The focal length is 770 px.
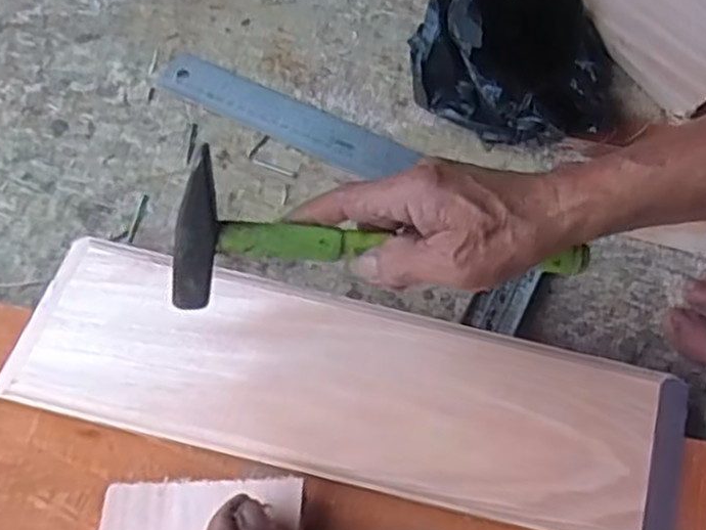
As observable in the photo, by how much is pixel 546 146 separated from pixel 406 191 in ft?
0.79

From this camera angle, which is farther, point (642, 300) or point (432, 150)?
point (432, 150)

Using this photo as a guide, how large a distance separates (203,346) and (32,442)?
0.386 feet

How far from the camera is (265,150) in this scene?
62.9 cm

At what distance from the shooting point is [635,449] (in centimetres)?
46.7

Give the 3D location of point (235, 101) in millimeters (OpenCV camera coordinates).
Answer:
(-91, -135, 645)

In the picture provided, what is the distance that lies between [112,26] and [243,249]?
1.143 ft

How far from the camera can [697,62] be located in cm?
59.1

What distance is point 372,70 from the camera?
25.54 inches

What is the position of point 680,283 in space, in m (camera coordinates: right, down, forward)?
(0.251, 0.016, 0.558)

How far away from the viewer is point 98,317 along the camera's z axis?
537mm

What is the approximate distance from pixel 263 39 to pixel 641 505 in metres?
0.47

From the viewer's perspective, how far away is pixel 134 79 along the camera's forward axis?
0.67 meters

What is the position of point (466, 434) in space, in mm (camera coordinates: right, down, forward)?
(72, 103, 484)

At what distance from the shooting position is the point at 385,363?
50.5 centimetres

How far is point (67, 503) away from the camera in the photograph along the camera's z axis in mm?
525

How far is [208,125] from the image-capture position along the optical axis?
646mm

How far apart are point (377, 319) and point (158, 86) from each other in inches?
11.42

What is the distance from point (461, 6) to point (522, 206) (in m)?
0.20

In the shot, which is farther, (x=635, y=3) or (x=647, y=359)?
(x=635, y=3)
